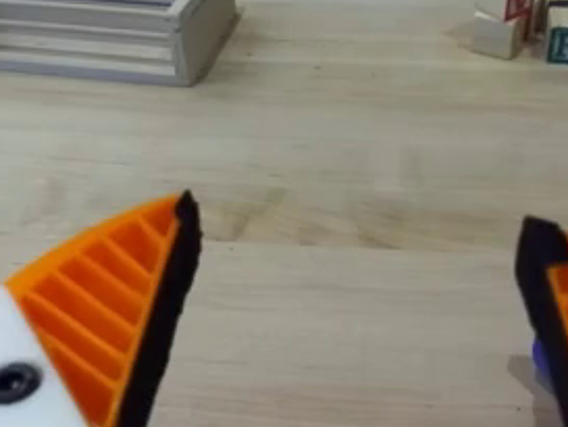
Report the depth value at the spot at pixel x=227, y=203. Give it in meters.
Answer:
Around 0.434 m.
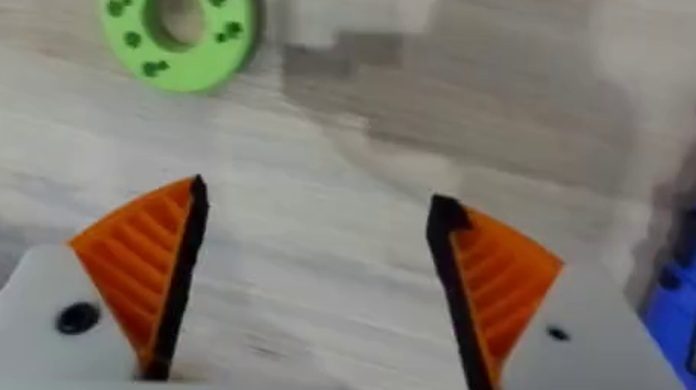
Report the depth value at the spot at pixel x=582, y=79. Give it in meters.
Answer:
Around 0.314 m.
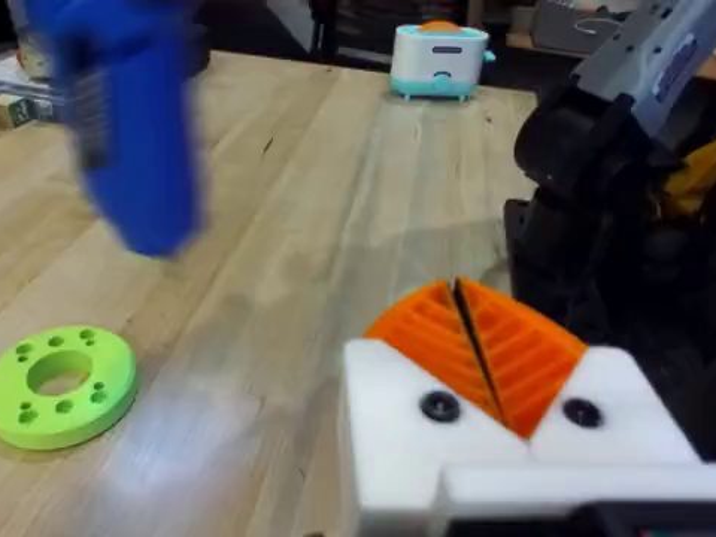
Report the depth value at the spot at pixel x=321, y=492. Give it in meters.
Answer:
Around 0.302 m.
